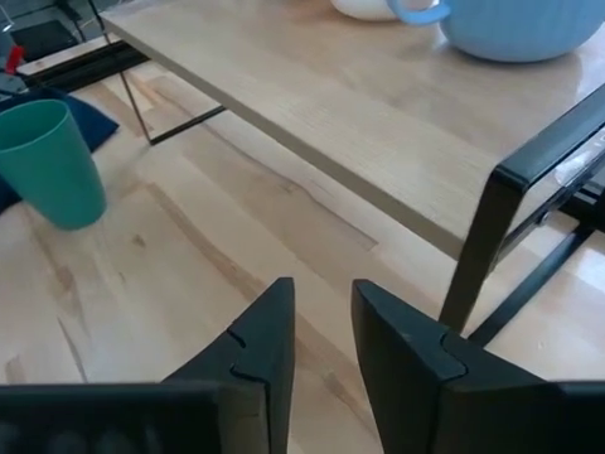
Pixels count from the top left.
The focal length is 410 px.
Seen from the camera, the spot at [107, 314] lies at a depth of 31.7 cm.
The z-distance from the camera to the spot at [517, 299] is 29.3 cm.
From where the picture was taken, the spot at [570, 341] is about 27.0 cm away.
